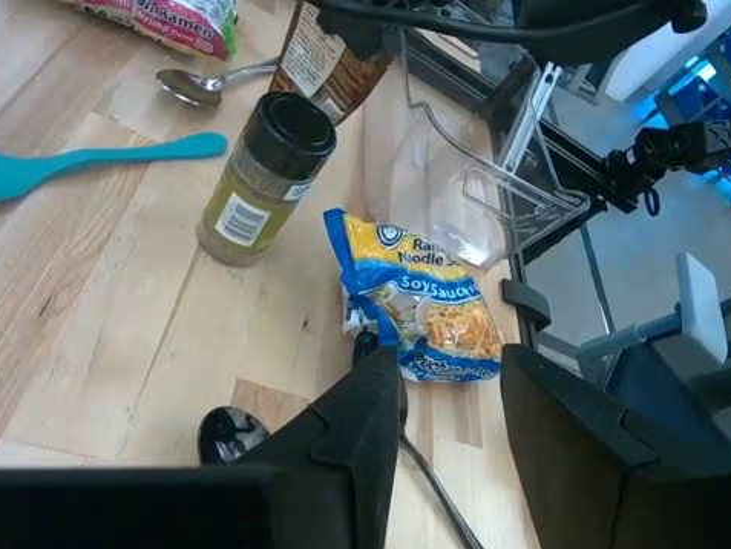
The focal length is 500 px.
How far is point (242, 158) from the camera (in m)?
0.259
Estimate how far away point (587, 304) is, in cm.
235.0
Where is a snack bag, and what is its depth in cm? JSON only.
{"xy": [411, 286], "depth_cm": 33.4}
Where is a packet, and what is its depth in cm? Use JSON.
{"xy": [189, 23], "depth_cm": 36.1}
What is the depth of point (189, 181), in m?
0.329
